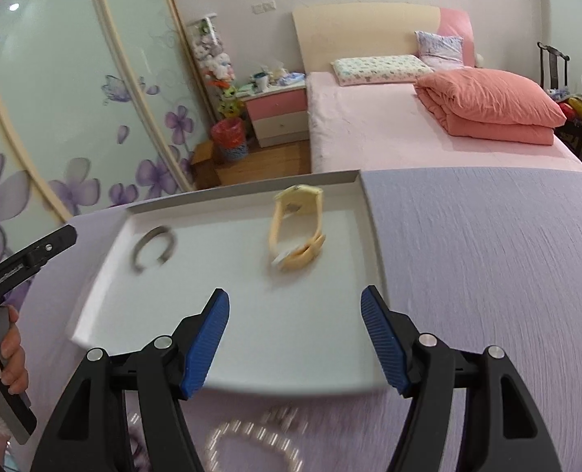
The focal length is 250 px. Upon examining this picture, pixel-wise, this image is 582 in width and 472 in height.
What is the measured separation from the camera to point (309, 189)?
0.785 feet

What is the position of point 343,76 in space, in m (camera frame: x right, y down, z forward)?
(0.327, -0.996, 1.323)

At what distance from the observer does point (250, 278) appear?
231mm

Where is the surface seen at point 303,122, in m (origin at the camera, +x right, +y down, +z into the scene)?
(0.092, -0.838, 1.731)

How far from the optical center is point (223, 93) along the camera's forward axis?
1705mm

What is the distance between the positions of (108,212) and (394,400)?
0.525 metres

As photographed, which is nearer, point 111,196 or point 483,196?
point 483,196

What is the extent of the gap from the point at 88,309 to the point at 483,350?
0.405 m

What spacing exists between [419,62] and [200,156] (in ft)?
5.510

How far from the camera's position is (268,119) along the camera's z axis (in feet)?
5.662

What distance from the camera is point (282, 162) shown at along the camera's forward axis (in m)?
1.717

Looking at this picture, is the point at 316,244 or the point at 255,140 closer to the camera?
the point at 316,244

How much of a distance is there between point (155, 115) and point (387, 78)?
1462 mm

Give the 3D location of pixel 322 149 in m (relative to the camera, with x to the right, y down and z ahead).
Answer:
(0.122, -0.333, 0.922)

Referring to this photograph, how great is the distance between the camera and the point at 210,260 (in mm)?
256

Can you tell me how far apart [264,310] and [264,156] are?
1754mm

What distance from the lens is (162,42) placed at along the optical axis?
3.964 feet

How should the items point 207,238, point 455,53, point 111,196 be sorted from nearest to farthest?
point 207,238, point 111,196, point 455,53

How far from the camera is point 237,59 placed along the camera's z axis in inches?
64.60

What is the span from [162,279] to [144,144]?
132.0 cm

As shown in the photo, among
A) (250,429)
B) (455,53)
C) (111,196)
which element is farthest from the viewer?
(455,53)

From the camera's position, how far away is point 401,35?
4.323ft

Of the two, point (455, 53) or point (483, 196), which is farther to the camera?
point (455, 53)
